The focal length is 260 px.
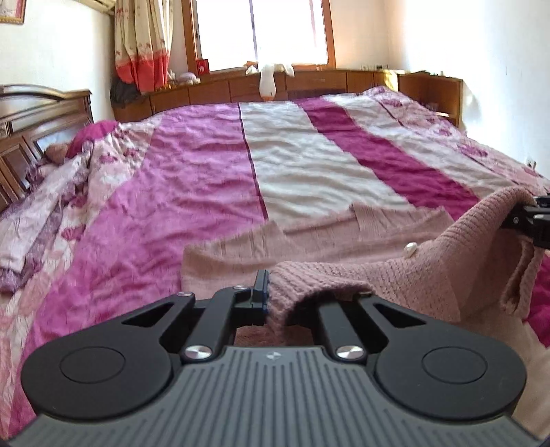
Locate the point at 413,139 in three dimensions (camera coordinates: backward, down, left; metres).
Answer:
(-0.811, -0.278, -0.502)

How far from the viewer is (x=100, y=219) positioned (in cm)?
52.3

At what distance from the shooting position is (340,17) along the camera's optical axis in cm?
222.6

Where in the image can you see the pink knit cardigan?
(395, 282)

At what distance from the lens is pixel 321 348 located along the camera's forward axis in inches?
2.44

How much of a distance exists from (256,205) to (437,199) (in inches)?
15.14

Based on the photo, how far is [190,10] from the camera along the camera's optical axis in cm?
201.0

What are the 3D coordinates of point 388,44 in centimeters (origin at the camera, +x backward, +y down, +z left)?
(-237.8, -206.3, -137.2)

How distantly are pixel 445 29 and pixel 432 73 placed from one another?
52.1cm

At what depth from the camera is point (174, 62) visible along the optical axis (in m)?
2.239

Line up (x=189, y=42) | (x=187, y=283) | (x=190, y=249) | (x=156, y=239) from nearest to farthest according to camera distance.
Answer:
(x=187, y=283) → (x=190, y=249) → (x=156, y=239) → (x=189, y=42)

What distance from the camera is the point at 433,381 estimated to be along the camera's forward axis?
0.138 ft

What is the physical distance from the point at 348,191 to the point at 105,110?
235.7cm

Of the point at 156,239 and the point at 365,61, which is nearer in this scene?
the point at 156,239

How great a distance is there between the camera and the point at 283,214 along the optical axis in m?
0.489

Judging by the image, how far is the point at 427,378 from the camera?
0.044m

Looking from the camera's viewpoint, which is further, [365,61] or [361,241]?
[365,61]

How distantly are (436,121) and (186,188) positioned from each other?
1.135 metres
